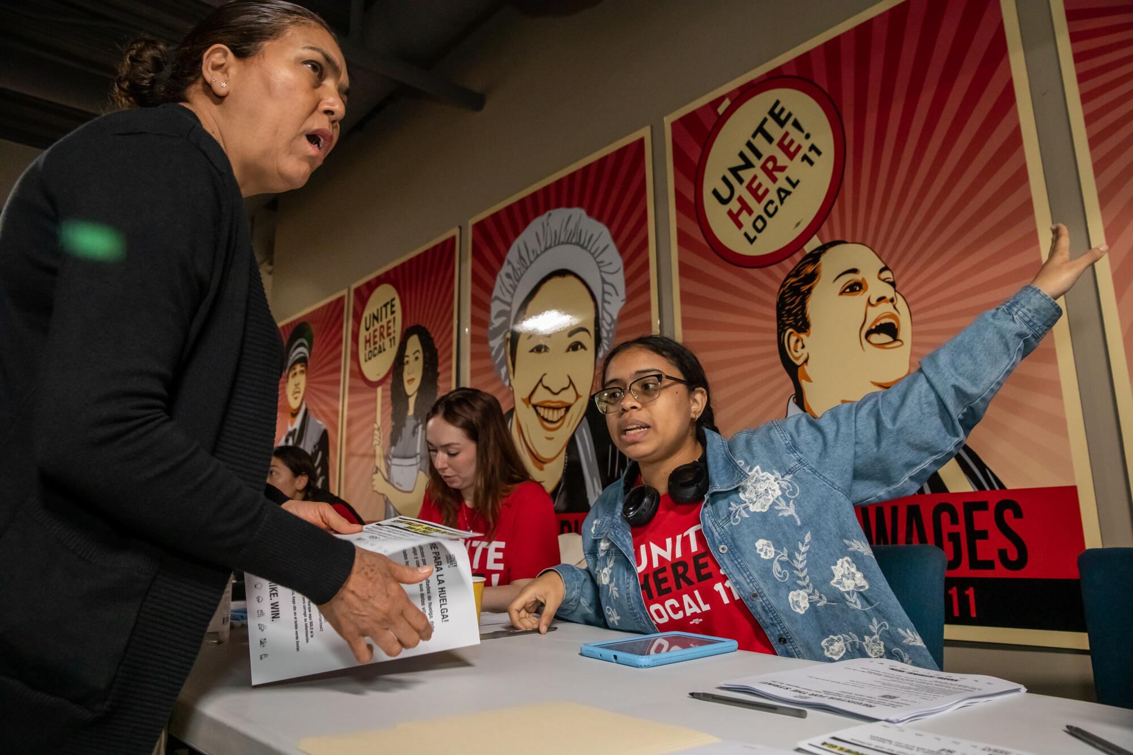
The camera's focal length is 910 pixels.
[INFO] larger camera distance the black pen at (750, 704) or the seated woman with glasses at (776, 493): The seated woman with glasses.
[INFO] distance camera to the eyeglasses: 56.7 inches.
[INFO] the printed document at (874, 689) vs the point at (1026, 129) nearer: The printed document at (874, 689).
